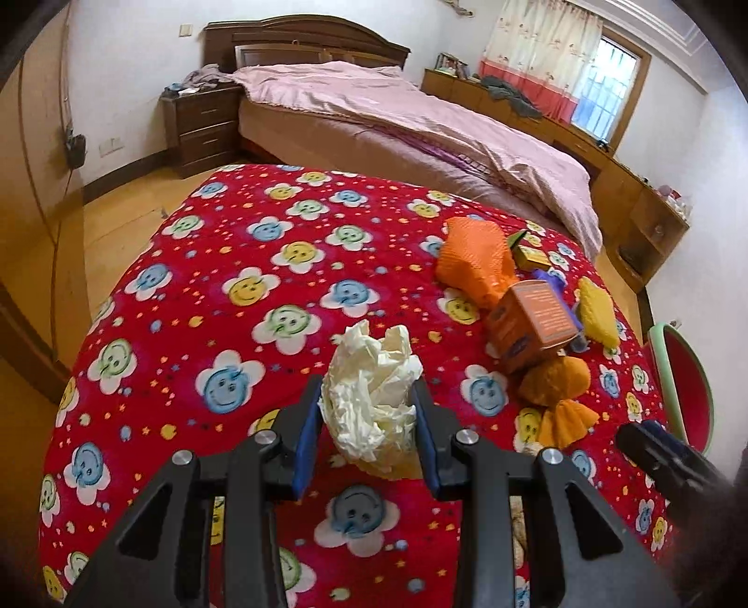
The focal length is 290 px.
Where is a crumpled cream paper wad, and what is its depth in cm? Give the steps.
Pixel: (374, 397)
Opposite edges: (320, 399), (408, 400)
Apparent size = sqrt((408 - 320)^2 + (400 - 399)^2) = 88 px
Physical size ≈ 3.2 cm
Distance = focal length * physical size / apparent size = 290 * 3.2 / 88 = 10.5 cm
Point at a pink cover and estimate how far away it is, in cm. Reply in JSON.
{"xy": [420, 126], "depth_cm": 86.2}
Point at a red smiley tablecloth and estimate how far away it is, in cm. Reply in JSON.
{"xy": [233, 327], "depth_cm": 16.8}
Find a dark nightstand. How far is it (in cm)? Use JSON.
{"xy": [200, 126], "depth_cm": 114.3}
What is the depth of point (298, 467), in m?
0.07
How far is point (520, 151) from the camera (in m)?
1.06
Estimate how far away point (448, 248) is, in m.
0.23
